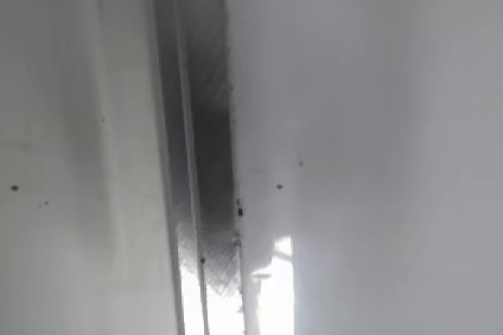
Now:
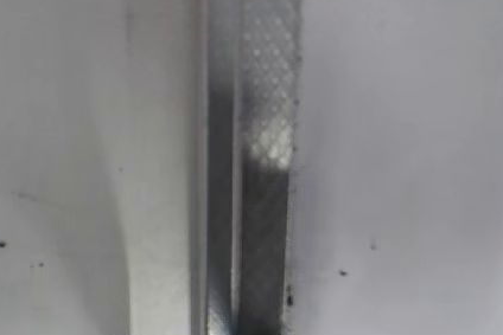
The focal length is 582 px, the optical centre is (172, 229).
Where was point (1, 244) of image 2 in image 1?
[15, 187]
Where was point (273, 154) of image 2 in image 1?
[218, 97]
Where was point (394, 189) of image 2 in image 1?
[318, 119]
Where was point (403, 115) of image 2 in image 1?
[318, 58]
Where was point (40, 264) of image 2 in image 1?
[45, 202]
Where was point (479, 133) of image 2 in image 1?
[380, 67]
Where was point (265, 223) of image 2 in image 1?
[218, 153]
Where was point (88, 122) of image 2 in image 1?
[74, 84]
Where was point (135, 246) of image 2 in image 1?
[119, 182]
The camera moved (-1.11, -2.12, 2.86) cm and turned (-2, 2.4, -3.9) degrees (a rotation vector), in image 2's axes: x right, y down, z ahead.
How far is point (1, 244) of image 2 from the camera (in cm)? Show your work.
Match in image 1: (15, 187)
Lens distortion: small
Without the rotation = (15, 187) rotated by (2, -2.4, 3.9) degrees = (-8, 154)
Disparity in y = 154 - 244 = -90 px
Pixels from centre = 154 - 229 = -75 px
Depth = (focal length * move down - pixels from centre * move ahead) / disparity = (582 * (-2.12) - (-75) * 2.86) / (-90) = (-1233.84 - (-214.5)) / (-90) = -1019.34 / (-90) = 11.3 cm
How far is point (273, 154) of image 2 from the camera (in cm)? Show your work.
Match in image 1: (218, 97)
Lens distortion: small
Without the rotation = (218, 97) rotated by (2, -2.4, 3.9) degrees = (203, 79)
Disparity in y = 79 - 154 = -75 px
Pixels from centre = 79 - 229 = -150 px
Depth = (focal length * move down - pixels from centre * move ahead) / disparity = (582 * (-2.12) - (-150) * 2.86) / (-75) = (-1233.84 - (-429)) / (-75) = -804.84 / (-75) = 10.7 cm
